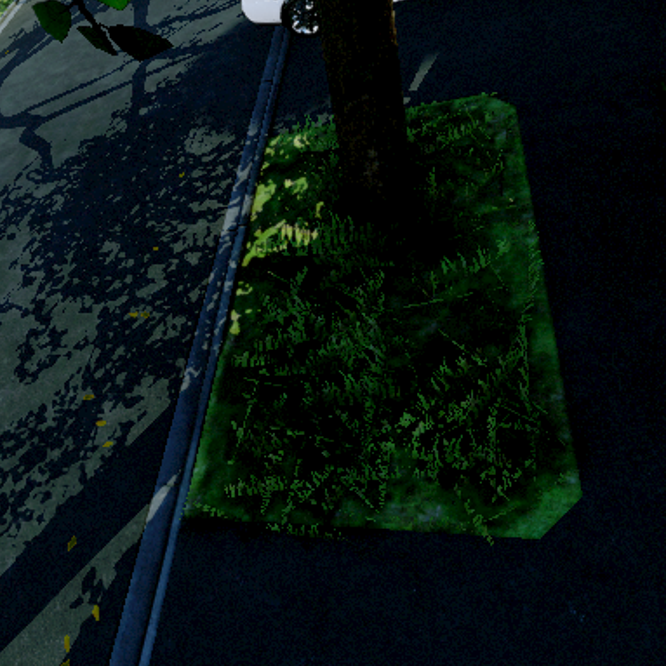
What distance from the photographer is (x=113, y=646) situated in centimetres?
388

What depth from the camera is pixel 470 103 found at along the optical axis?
6.07 metres

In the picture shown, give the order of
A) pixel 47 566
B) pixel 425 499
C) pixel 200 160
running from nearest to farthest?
1. pixel 425 499
2. pixel 47 566
3. pixel 200 160

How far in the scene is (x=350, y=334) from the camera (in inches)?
189

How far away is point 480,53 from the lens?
256 inches

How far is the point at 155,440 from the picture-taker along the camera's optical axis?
15.4 feet

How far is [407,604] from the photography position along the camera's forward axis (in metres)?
3.61

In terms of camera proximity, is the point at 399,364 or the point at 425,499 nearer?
the point at 425,499

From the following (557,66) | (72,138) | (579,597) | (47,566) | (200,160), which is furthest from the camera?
(72,138)

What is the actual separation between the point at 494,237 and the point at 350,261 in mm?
1261

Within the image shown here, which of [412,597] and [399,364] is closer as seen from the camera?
[412,597]

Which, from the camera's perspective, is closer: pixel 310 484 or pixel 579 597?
pixel 579 597

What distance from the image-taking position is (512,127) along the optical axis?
5705mm

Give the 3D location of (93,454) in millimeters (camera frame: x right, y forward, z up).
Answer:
(-2119, 4724, -1063)

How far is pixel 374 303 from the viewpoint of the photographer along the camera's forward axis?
16.1 ft

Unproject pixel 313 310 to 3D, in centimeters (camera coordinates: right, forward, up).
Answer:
(-20, 505, 21)

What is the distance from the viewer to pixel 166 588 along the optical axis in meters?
4.02

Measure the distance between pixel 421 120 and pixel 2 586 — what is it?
587 centimetres

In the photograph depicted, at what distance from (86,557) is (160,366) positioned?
1714 millimetres

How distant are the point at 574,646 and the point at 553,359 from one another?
1.82m

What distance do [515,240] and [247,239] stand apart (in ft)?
8.61

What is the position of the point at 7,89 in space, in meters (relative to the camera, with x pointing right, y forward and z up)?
(-5.86, 9.18, 4.38)

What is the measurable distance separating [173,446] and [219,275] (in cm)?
184
